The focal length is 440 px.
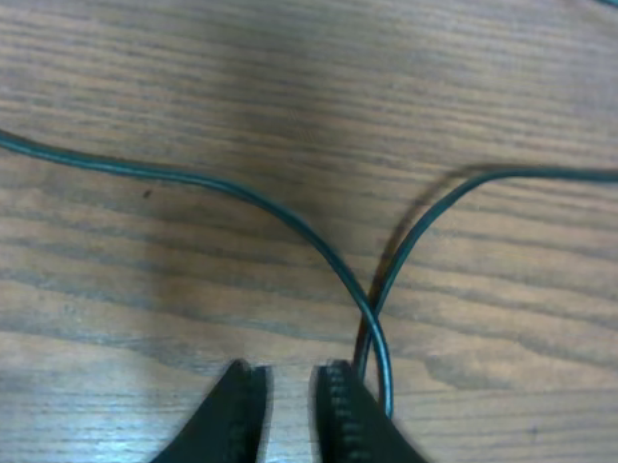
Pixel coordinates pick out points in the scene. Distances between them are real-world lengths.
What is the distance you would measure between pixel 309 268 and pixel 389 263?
33 millimetres

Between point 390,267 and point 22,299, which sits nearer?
point 22,299

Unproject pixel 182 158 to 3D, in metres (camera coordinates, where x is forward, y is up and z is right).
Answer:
(0.165, 0.028, -0.049)

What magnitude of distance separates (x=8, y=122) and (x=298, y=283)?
0.401ft

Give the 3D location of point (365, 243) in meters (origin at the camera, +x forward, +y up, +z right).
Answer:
(0.176, -0.005, 0.022)

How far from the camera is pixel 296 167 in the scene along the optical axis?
0.175 m

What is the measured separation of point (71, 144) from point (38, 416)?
96 millimetres

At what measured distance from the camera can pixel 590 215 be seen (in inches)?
8.02

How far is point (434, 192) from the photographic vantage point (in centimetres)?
18.7

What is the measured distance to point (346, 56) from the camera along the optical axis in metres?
0.188

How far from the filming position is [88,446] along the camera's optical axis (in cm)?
14.2

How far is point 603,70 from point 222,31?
7.35 inches

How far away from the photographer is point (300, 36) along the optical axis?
0.605 ft

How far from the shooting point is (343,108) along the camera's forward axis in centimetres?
18.4

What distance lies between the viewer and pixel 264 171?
0.563 ft

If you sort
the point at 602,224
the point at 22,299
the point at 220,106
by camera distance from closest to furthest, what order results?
1. the point at 22,299
2. the point at 220,106
3. the point at 602,224

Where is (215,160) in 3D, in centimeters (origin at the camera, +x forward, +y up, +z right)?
(16.8, 2.8, -3.6)

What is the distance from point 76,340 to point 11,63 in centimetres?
10.6

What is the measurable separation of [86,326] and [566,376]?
7.63 inches

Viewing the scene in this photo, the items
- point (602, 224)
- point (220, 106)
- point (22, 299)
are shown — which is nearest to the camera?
point (22, 299)

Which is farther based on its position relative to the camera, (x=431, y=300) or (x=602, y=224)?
(x=602, y=224)

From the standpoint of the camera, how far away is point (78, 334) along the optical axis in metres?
0.147

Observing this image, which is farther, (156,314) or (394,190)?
(394,190)
